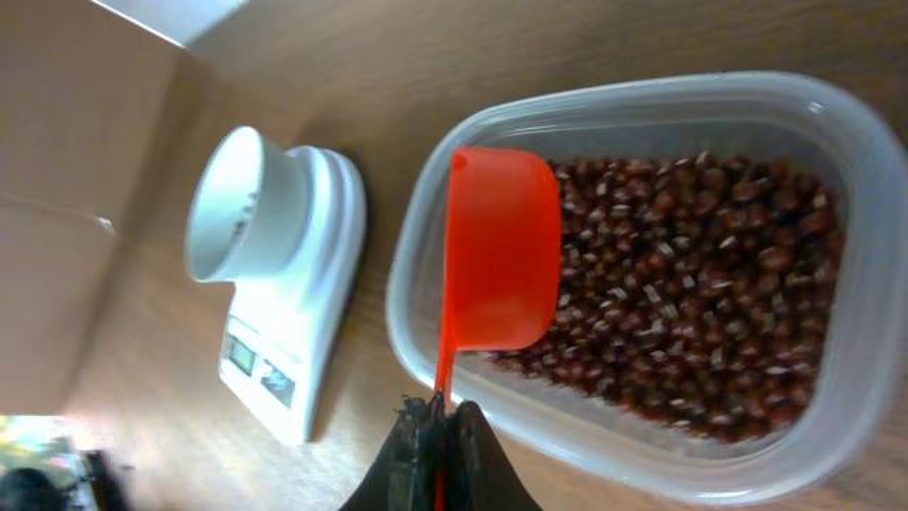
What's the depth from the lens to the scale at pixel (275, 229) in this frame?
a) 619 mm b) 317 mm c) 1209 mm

b

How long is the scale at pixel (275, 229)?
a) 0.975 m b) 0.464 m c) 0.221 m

c

